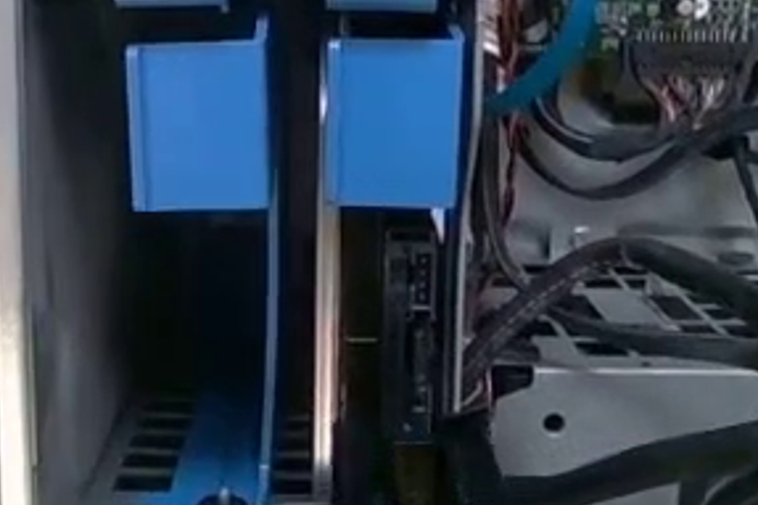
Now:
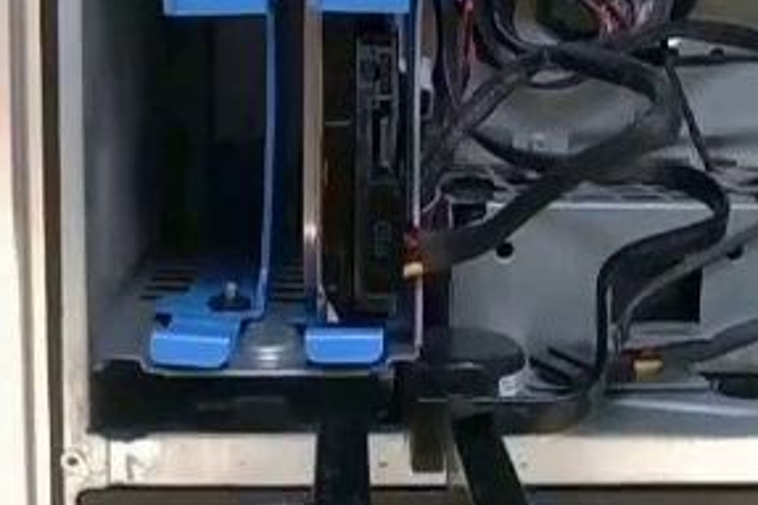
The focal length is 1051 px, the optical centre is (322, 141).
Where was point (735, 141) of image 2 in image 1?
out of view
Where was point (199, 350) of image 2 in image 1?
out of view
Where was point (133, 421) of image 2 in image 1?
out of view
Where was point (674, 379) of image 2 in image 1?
out of view
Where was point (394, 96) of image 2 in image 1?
[431, 304]
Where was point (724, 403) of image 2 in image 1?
out of view
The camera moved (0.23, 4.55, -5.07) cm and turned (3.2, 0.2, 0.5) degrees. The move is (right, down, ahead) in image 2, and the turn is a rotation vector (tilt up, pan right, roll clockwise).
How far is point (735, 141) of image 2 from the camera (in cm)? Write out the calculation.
In image 1: out of view, so can't triangulate
Depth by eye ≈ 36.9 cm
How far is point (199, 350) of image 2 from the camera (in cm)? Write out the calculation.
In image 1: out of view, so can't triangulate
Depth by eye ≈ 21.3 cm
